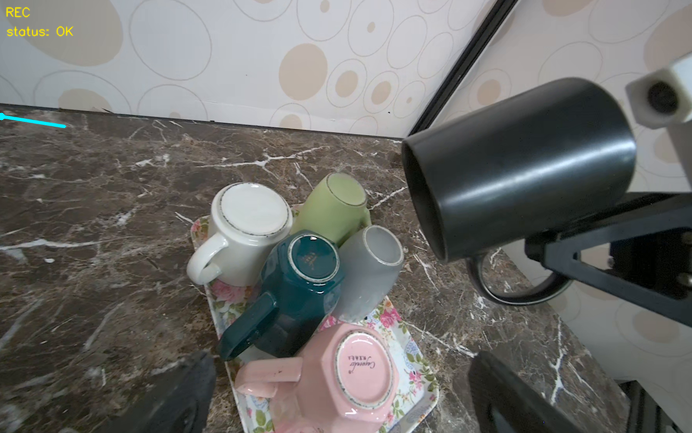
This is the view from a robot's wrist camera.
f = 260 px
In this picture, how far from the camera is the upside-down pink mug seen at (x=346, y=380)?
17.6 centimetres.
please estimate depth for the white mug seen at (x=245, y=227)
25.2 centimetres.
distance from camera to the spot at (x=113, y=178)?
31.3 centimetres.
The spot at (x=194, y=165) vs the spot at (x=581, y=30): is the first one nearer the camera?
Yes.
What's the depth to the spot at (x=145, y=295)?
25.3 centimetres.
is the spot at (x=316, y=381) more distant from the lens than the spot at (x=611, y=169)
Yes.
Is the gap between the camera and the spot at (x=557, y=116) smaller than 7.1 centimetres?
No.
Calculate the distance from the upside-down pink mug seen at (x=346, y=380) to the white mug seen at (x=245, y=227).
15.5 centimetres.
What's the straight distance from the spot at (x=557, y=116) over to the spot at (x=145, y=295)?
34.9 centimetres.
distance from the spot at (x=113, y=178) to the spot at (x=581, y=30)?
85.0 centimetres.
